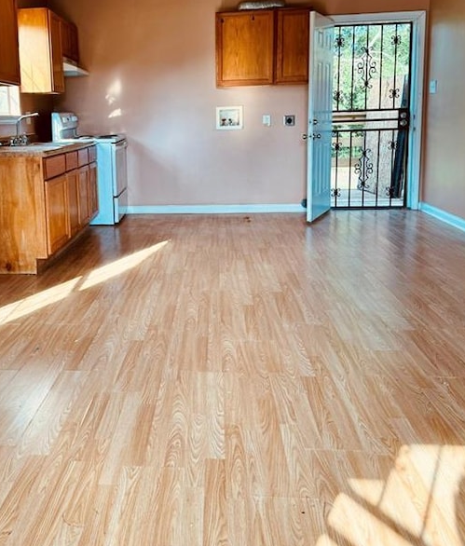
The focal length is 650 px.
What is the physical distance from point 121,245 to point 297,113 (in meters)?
2.87

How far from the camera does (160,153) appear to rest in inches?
299

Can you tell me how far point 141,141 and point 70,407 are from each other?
216 inches

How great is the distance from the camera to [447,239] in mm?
5813

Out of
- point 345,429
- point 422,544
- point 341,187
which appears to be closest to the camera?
point 422,544

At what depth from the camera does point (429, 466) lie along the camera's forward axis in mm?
2054

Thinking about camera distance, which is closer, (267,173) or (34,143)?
(34,143)

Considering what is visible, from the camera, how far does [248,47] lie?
7154mm

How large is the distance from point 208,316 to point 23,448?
1.65 metres

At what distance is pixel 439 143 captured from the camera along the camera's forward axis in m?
6.96

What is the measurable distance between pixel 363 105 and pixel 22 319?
5.39 metres

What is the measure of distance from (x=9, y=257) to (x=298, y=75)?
3941 millimetres

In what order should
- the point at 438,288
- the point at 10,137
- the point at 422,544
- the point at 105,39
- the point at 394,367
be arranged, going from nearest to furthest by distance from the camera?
the point at 422,544, the point at 394,367, the point at 438,288, the point at 10,137, the point at 105,39

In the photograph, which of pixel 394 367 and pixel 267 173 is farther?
pixel 267 173

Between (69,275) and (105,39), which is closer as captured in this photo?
(69,275)

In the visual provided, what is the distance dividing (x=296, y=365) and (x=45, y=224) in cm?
249

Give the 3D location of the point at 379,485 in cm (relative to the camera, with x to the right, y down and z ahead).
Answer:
(44, 64, 194)

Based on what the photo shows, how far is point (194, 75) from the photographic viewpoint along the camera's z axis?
24.3 feet

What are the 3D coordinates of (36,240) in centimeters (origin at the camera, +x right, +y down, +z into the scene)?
(-142, -23, 469)

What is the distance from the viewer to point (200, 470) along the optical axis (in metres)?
2.03

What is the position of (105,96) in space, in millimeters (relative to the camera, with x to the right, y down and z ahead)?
(-1449, -2014, 7482)

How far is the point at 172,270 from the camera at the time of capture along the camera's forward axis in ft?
15.7

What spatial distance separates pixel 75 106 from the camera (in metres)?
7.51
